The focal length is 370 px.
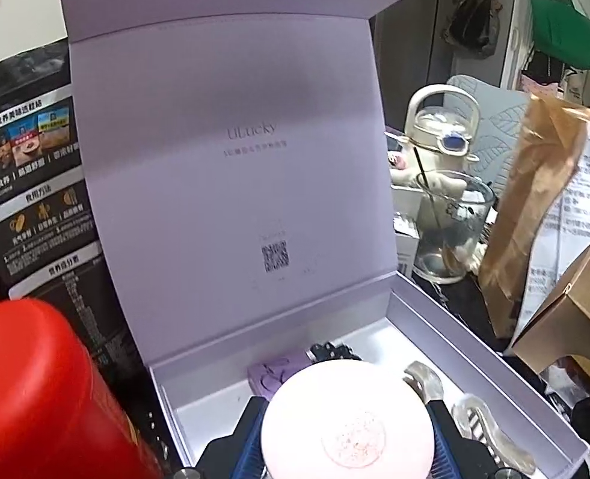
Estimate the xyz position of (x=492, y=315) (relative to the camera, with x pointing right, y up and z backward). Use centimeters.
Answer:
(20.0, -7.1, -32.9)

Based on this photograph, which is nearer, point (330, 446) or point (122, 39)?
point (330, 446)

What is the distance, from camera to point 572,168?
22.3 cm

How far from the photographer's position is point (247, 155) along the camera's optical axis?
0.789ft

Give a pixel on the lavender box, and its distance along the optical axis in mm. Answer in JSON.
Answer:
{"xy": [495, 378], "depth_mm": 231}

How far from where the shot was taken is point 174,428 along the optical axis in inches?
7.95

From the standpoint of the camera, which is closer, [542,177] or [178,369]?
[178,369]

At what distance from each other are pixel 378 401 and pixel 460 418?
15.7 cm

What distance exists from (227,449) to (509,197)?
1.074 ft

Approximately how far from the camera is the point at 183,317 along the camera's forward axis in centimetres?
23.4

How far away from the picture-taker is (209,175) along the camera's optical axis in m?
0.23

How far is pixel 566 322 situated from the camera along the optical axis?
0.09 meters

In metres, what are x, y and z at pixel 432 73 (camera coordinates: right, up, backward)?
(1.057, 1.418, -2.673)

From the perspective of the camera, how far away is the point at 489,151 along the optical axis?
683 millimetres

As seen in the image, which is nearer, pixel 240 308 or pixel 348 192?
pixel 240 308

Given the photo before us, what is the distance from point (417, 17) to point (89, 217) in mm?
3345

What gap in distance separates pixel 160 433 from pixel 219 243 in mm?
151

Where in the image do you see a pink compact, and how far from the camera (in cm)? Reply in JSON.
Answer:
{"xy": [347, 442], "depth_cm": 8.7}

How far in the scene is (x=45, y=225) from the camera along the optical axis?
0.19m
